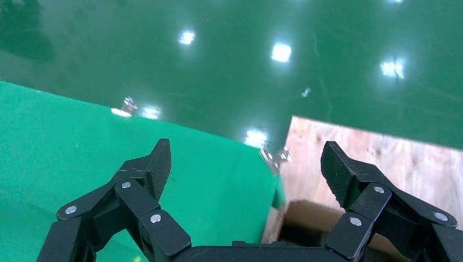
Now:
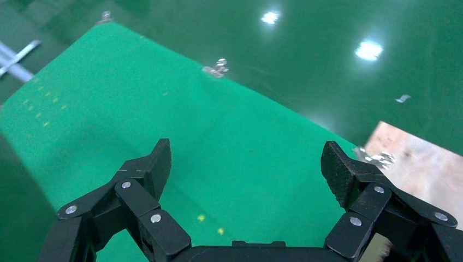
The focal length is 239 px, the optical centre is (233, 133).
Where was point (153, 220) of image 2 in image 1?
on the gripper
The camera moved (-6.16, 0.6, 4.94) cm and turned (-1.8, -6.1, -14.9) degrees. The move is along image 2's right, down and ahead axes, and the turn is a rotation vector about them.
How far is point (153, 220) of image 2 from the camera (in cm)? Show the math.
Match in image 1: it moves with the camera, so can't triangulate
Depth by eye ≈ 8.0 cm
